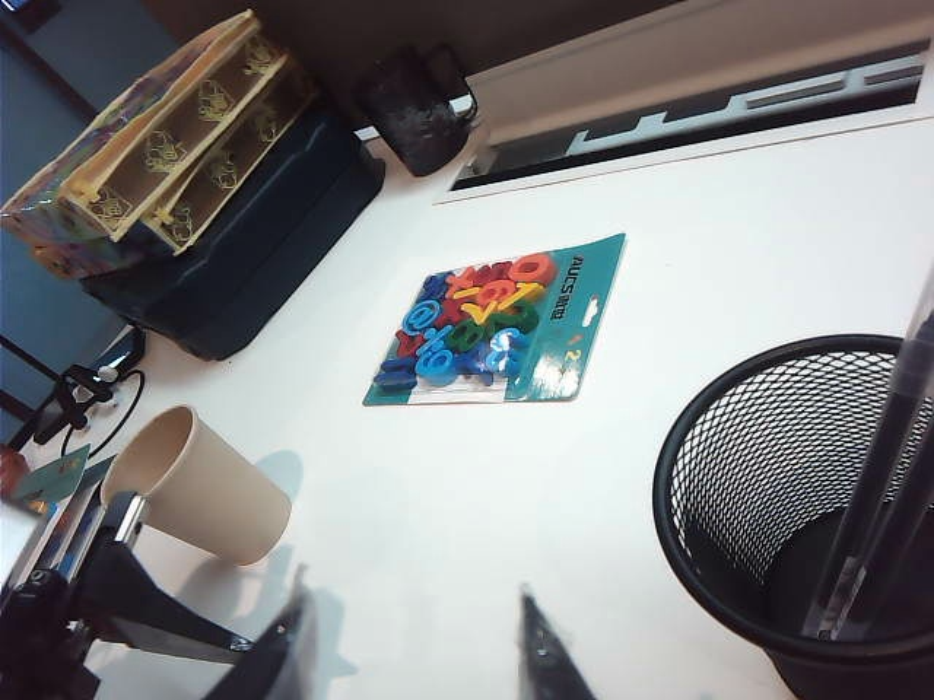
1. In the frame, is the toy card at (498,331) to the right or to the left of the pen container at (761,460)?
left
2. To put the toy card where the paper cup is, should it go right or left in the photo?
left
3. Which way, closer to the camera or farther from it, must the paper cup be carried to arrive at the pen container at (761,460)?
closer
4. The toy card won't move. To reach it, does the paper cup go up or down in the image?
up
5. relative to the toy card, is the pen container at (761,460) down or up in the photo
down
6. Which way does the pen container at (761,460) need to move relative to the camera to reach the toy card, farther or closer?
farther
